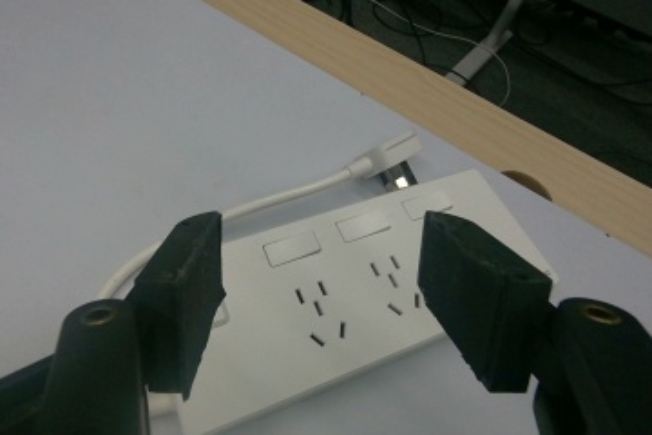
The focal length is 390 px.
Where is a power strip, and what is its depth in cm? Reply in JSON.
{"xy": [355, 299], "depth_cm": 20.1}
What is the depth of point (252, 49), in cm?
33.5
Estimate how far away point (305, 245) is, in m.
0.21
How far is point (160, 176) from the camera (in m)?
0.26
